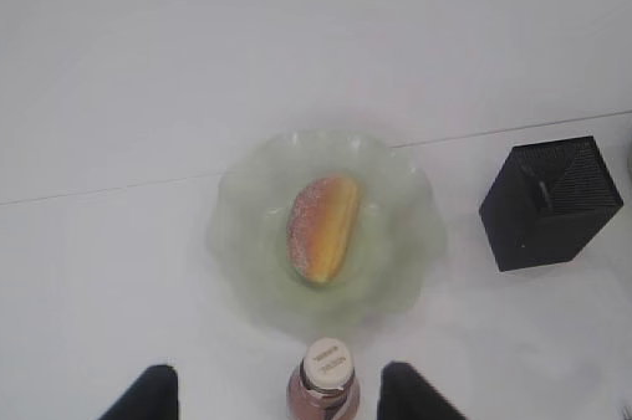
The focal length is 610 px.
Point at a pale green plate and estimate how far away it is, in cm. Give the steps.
Location: (399, 235)
Opposite edges: (224, 273), (430, 185)
Size in the image = √((430 - 224)² + (273 - 185)²) = 224 px
Real size ≈ 21.3 cm
Depth = focal length × real size / size in the image = 610 × 21.3 / 224 = 58.0 cm
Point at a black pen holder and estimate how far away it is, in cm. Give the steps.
Location: (553, 195)
Opposite edges: (481, 213), (617, 192)
Size in the image = √((617 - 481)² + (213 - 192)²) = 138 px
Real size ≈ 12.5 cm
Depth = focal length × real size / size in the image = 610 × 12.5 / 138 = 55.3 cm
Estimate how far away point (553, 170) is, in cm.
52.9
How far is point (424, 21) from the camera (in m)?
0.746
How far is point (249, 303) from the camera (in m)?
0.590
